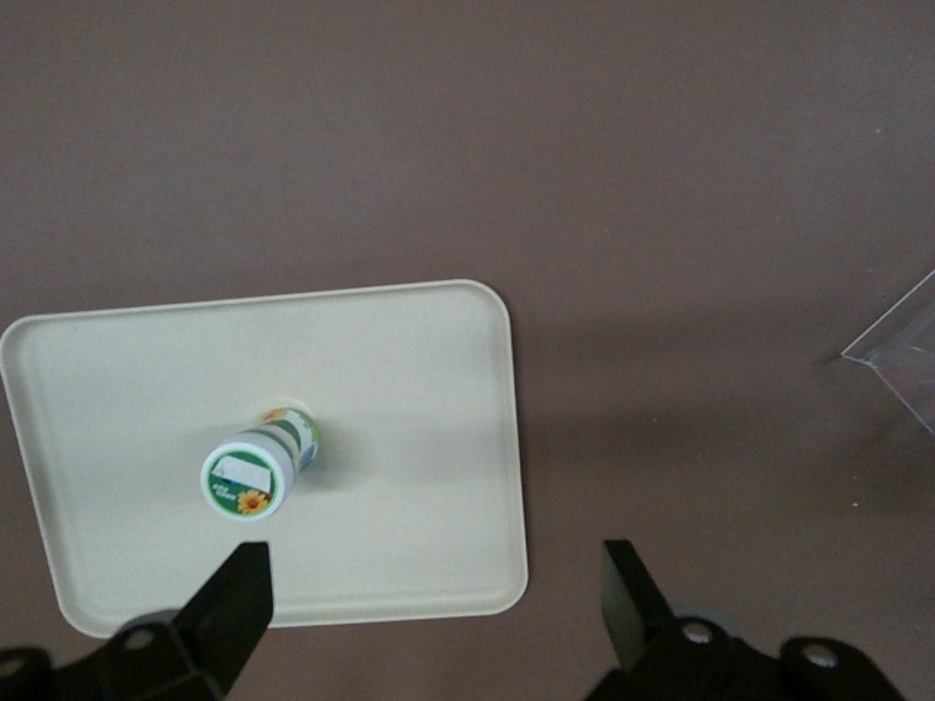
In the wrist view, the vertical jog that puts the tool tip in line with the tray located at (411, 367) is 0.7 centimetres up.
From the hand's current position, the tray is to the left.
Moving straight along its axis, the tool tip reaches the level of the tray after 27.1 centimetres.
